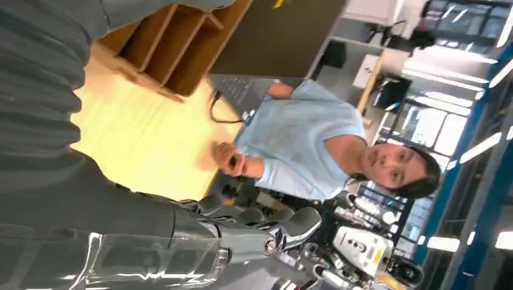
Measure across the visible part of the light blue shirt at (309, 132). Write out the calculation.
Real size ≈ 43.5 cm
Opposite edges: (273, 190), (334, 95)
Size in pixels = √((334 − 273)² + (190 − 95)²) = 113 px
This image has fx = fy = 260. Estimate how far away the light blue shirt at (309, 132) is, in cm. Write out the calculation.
Distance = focal length × real size / size in pixels = 260 × 43.5 / 113 = 100.1 cm
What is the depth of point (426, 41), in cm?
367.4
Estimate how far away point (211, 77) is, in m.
0.511
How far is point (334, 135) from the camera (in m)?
0.957
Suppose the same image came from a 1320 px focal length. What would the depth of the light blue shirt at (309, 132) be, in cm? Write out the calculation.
Distance = focal length × real size / size in pixels = 1320 × 43.5 / 113 = 508.1 cm
